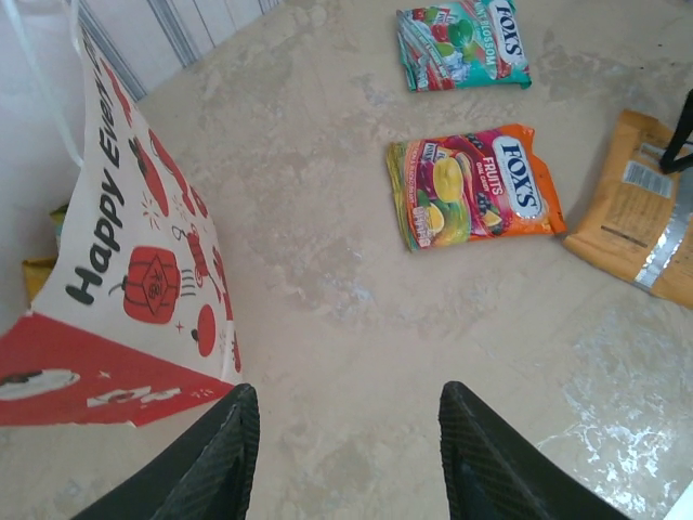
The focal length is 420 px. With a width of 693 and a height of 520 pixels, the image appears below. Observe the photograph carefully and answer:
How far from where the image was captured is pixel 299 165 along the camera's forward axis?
0.490 m

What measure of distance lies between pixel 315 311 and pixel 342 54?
0.345m

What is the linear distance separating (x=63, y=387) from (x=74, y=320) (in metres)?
0.078

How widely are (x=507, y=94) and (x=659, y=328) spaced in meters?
0.302

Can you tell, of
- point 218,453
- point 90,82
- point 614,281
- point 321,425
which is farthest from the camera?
point 614,281

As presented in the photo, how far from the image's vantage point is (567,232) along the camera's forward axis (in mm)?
431

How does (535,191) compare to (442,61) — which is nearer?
(535,191)

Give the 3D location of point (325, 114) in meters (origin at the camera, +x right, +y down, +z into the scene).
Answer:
(-0.020, -0.174, 0.515)

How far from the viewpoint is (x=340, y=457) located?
14.57 inches

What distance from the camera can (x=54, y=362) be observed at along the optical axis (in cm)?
19.4

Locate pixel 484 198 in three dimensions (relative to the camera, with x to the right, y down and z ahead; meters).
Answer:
(0.144, -0.059, 0.425)

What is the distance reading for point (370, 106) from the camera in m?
0.514

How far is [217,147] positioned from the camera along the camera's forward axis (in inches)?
20.07

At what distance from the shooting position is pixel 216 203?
480 millimetres

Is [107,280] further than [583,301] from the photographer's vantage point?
No

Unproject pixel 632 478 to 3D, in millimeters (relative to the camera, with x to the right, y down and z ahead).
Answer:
(240, 183, 345)

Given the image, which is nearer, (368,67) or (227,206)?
(227,206)

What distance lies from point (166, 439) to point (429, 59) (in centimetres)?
49.5

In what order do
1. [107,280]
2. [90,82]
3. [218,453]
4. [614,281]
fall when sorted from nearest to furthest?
[218,453]
[107,280]
[90,82]
[614,281]

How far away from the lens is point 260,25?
1.916 ft

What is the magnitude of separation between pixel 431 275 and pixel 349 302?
0.087 metres

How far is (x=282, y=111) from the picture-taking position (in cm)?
52.3

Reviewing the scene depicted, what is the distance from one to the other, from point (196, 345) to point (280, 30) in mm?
469
